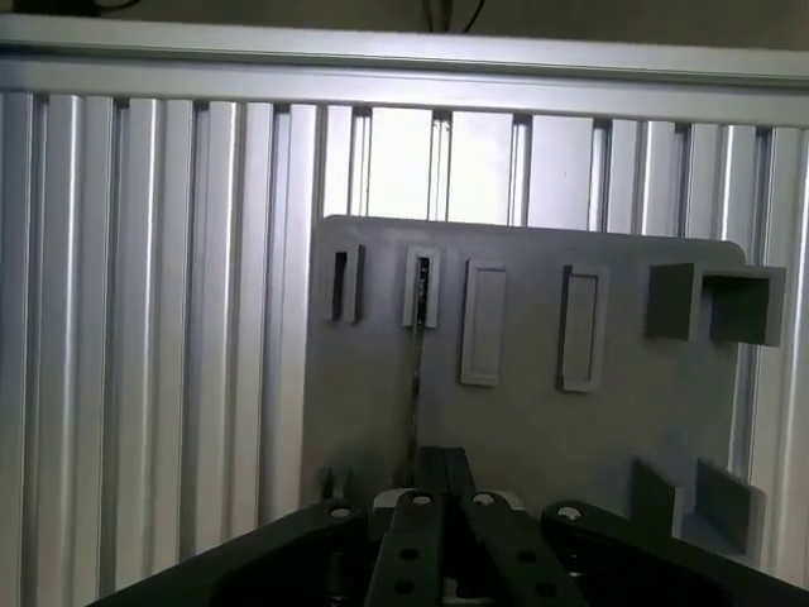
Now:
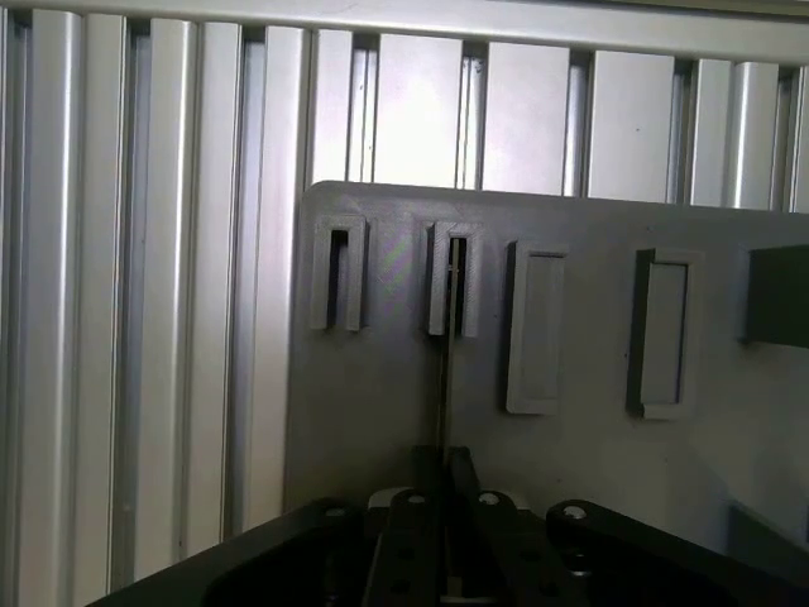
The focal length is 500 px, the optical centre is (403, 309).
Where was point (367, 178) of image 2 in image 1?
[363, 212]
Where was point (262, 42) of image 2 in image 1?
[287, 115]
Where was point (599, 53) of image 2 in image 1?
[536, 117]
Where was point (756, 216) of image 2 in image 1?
[655, 240]
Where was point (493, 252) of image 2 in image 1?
[454, 266]
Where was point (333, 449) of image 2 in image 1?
[337, 410]
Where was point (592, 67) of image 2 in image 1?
[531, 126]
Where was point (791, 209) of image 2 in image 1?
[687, 232]
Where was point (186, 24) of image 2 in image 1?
[234, 105]
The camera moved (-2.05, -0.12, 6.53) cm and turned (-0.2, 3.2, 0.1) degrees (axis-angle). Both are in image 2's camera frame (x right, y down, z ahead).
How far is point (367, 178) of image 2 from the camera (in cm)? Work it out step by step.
In image 1: (363, 212)
Lens distortion: small
Without the rotation = (363, 212) rotated by (0.2, -3.2, -0.1) degrees = (335, 210)
Parallax in x = 335 − 367 = -32 px
Pixels from centre = 335 − 403 = -68 px
Depth = (focal length × move right − pixels from centre × move ahead) ÷ parallax = (500 × (-2.05) − (-68) × 6.53) ÷ (-32) = (-1025 − (-444.04)) ÷ (-32) = -580.96 ÷ (-32) = 18.2 cm
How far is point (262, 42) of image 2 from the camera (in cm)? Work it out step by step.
In image 1: (287, 115)
Lens distortion: small
Without the rotation = (287, 115) rotated by (0.2, -3.2, -0.1) degrees = (257, 110)
Parallax in y = 110 − 42 = 68 px
Pixels from centre = 110 − 309 = -199 px
Depth = (focal length × move down − pixels from centre × move ahead) ÷ parallax = (500 × (-0.12) − (-199) × 6.53) ÷ 68 = (-60 − (-1299.47)) ÷ 68 = 1239.47 ÷ 68 = 18.2 cm
